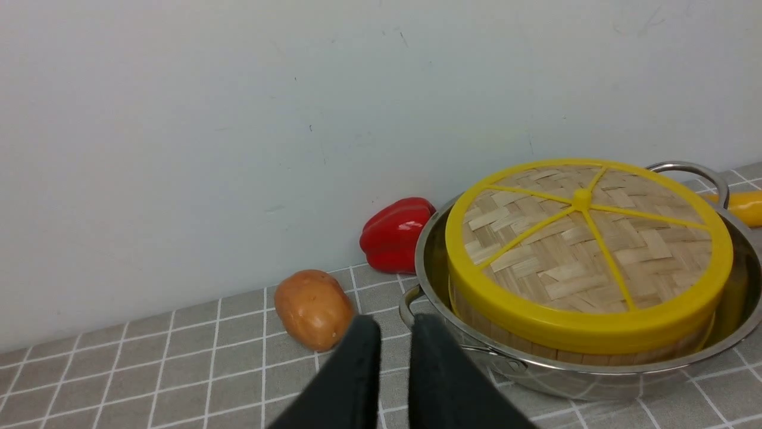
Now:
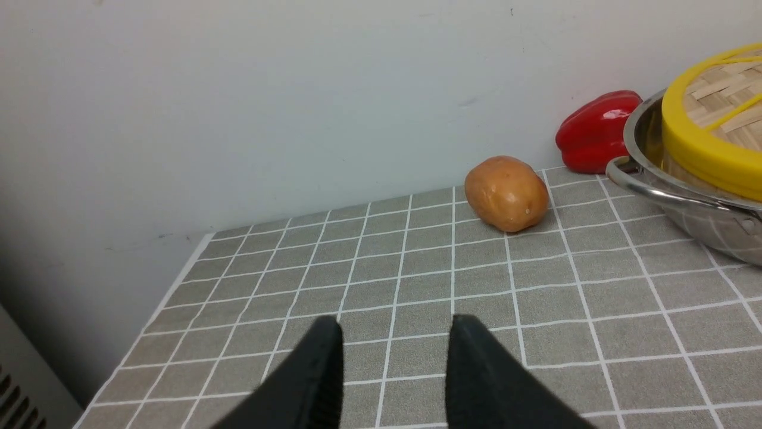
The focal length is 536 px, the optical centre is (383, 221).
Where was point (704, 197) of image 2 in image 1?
[478, 343]
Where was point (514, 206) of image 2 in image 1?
[321, 331]
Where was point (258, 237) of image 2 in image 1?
[37, 365]
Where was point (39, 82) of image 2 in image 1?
out of view
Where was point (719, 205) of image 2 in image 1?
[490, 350]
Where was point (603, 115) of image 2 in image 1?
[399, 226]
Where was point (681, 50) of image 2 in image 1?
[462, 161]
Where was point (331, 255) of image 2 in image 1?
[129, 388]
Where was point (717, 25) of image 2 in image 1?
[489, 141]
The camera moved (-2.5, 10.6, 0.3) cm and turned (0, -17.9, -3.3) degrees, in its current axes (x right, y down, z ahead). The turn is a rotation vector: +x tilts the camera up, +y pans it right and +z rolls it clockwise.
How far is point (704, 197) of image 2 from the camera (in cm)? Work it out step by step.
Match in image 1: (478, 343)
Lens distortion: small
Corrected for the turn = (478, 343) rotated by (0, 17.9, 3.3) degrees = (659, 368)
Shift in y = 368 − 197 = 171 px
Pixels from centre = 368 − 221 = 147 px
Depth = (focal length × move down − pixels from centre × move ahead) / shift = (536 × 10.6 − 147 × 0.3) / 171 = (5681.6 − 44.1) / 171 = 5637.5 / 171 = 33.0 cm
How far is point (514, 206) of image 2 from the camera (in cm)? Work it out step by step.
Match in image 1: (321, 331)
Lens distortion: small
Corrected for the turn = (321, 331) rotated by (0, 17.9, 3.3) degrees = (484, 333)
Shift in y = 333 − 206 = 127 px
Pixels from centre = 333 − 221 = 112 px
Depth = (focal length × move down − pixels from centre × move ahead) / shift = (536 × 10.6 − 112 × 0.3) / 127 = (5681.6 − 33.6) / 127 = 5648 / 127 = 44.5 cm
